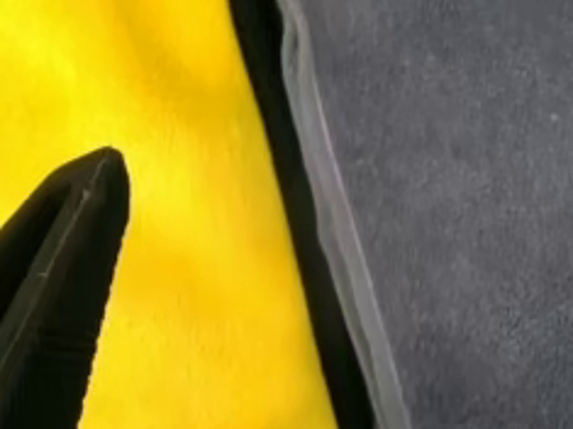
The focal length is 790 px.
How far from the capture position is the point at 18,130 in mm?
213

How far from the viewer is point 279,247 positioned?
8.35 inches

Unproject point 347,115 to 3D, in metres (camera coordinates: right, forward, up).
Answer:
(0.016, 0.205, 0.025)

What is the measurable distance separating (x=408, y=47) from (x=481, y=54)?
1.9cm

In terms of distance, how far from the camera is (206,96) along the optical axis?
0.214 metres

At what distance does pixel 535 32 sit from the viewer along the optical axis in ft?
0.676

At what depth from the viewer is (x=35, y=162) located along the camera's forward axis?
8.36 inches

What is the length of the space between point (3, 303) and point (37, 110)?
0.124 meters

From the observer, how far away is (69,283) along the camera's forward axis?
0.104 meters

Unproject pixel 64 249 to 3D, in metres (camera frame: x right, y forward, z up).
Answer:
(-0.029, 0.104, -0.005)

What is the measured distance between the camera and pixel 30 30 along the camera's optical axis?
0.214m

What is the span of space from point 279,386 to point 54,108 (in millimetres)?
94

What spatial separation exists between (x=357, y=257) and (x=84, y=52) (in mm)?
90

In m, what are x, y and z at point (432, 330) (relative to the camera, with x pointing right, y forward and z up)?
(0.039, 0.203, -0.030)

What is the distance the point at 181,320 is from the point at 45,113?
0.213ft

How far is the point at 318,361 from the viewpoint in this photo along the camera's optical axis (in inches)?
8.28

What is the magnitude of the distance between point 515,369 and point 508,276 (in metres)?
0.025

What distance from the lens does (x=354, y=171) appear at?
205 mm
